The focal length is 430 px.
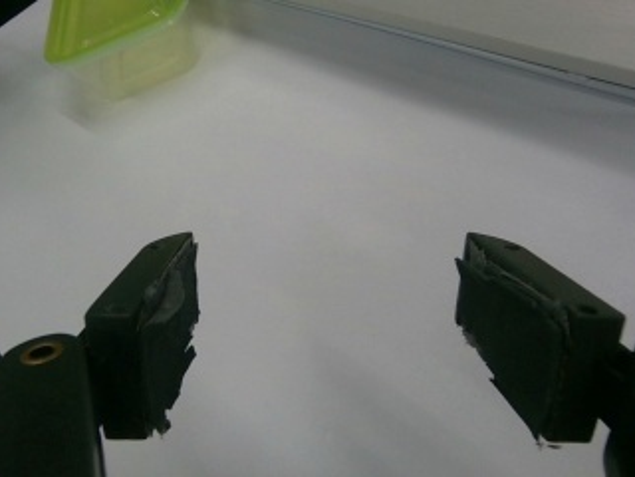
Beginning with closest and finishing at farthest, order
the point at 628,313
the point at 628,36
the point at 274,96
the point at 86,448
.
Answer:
the point at 86,448 < the point at 628,313 < the point at 628,36 < the point at 274,96

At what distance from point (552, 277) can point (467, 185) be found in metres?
0.145

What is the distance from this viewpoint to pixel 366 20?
29.7cm

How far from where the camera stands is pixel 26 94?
1.172 feet

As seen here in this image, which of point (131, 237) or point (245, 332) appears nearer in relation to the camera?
point (245, 332)

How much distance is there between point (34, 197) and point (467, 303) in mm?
299

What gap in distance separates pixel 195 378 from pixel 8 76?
36.5 centimetres

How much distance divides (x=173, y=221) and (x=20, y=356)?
192 mm

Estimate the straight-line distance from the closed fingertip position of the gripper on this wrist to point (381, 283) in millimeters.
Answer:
95

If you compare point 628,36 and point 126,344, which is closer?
point 126,344

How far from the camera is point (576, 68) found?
228 millimetres

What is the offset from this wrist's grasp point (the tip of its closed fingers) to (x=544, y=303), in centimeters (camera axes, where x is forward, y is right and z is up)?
(-3.8, 3.6, -0.4)

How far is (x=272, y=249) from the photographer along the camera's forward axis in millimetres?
224

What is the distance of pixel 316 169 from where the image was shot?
0.806ft

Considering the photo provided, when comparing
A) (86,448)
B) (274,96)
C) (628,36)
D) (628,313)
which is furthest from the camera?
(274,96)

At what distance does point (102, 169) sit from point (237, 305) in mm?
154

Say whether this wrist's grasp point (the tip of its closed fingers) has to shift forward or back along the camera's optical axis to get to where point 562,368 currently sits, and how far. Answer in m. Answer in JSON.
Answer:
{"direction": "back", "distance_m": 0.042}

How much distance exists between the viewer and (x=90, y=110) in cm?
32.4

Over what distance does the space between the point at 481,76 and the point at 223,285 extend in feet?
0.616

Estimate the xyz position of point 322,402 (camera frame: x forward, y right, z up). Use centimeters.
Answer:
(18.0, 0.2, -6.8)

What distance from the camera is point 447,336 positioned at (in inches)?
7.22

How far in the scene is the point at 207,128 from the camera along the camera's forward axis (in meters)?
0.285

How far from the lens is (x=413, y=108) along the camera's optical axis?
0.253 meters

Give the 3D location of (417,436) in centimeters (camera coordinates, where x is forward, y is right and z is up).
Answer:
(16.7, 3.8, -7.5)

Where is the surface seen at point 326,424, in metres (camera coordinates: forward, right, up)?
(0.175, 0.003, -0.075)

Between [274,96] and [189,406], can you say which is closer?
[189,406]

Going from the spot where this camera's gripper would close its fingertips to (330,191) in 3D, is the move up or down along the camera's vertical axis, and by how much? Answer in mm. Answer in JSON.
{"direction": "up", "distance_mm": 32}
